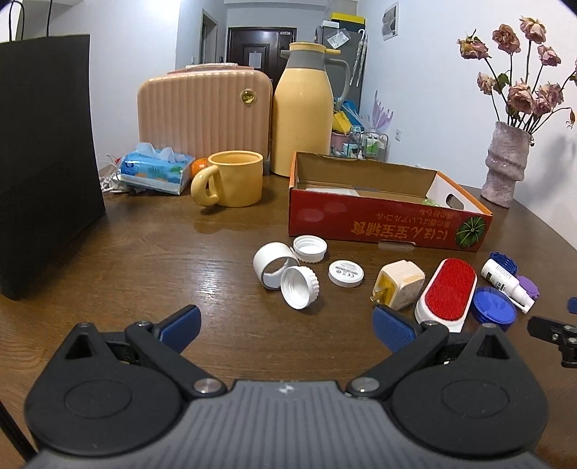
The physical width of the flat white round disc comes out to 41 mm.
